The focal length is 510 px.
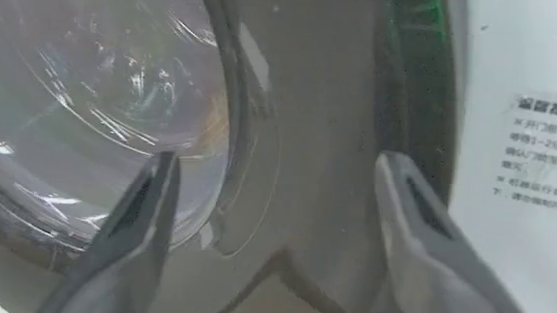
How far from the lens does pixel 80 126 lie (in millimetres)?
342

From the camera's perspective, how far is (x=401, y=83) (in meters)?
0.142

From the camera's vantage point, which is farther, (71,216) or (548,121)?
(71,216)

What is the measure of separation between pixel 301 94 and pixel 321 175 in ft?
0.101

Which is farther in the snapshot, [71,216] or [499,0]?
[71,216]

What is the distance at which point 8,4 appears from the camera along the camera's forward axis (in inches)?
12.12

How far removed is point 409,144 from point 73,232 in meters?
0.285

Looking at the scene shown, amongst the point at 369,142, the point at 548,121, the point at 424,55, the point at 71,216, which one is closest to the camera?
the point at 424,55

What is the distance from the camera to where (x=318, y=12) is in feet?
0.471

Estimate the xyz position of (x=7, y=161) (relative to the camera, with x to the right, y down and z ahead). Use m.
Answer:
(-0.207, 0.004, 0.377)

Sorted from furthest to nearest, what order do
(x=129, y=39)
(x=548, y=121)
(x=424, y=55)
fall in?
(x=129, y=39) > (x=548, y=121) > (x=424, y=55)

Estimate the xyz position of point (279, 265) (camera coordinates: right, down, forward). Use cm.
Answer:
(0.0, 4.6, 21.3)

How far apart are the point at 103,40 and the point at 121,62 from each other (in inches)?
0.62

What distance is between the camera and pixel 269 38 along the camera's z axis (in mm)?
156

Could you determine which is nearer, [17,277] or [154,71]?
[154,71]

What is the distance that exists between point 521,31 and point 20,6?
28.2cm

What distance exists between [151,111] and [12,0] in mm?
114

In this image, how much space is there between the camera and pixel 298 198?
0.188 m

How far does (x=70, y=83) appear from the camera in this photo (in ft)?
1.059

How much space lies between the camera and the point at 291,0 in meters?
0.146

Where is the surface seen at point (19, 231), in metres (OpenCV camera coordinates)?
(-0.193, 0.056, 0.370)

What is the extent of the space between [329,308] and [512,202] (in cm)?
8.4

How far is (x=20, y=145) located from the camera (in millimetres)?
370
